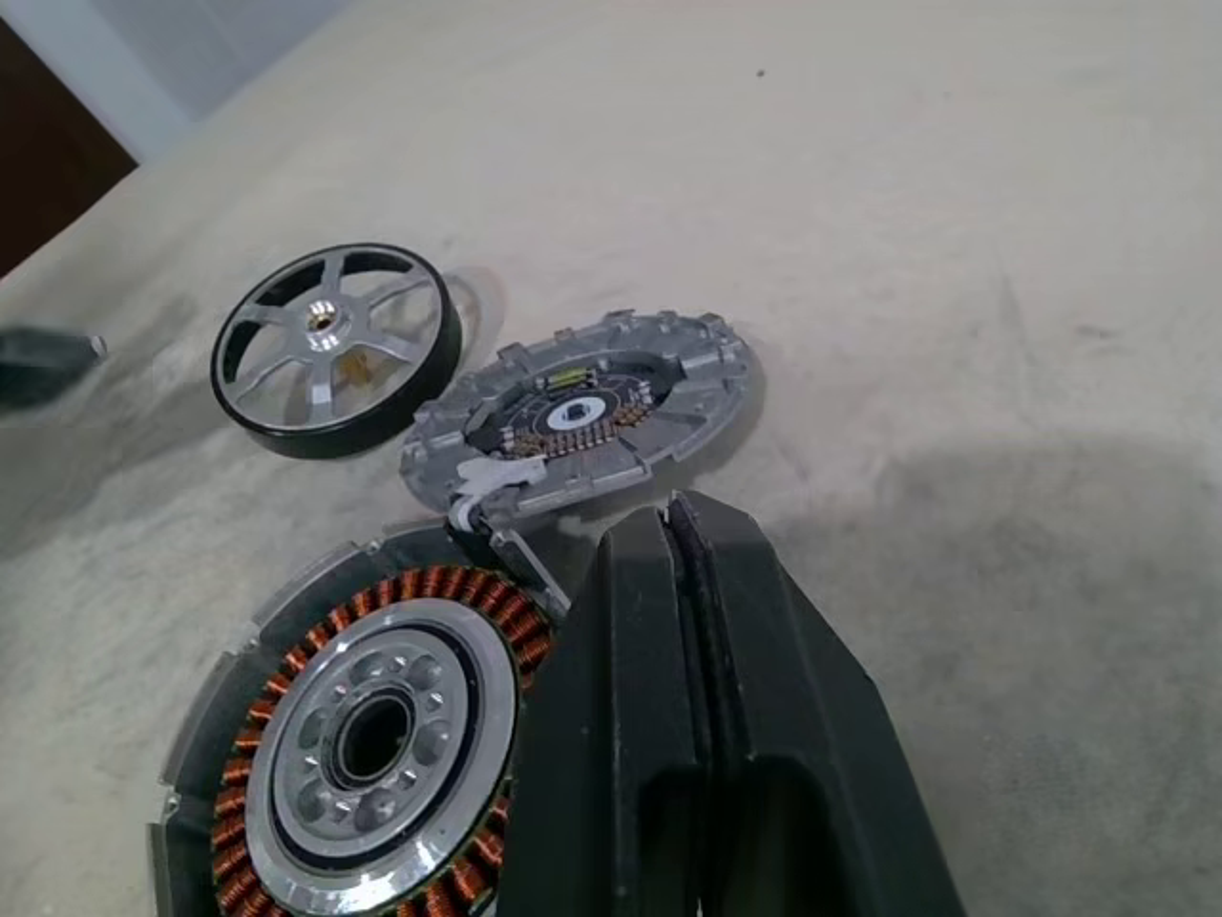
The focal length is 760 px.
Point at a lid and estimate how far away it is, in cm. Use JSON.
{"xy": [583, 409], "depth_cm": 18.7}
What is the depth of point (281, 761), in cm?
14.2
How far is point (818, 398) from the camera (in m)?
0.175
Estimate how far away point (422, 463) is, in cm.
18.2
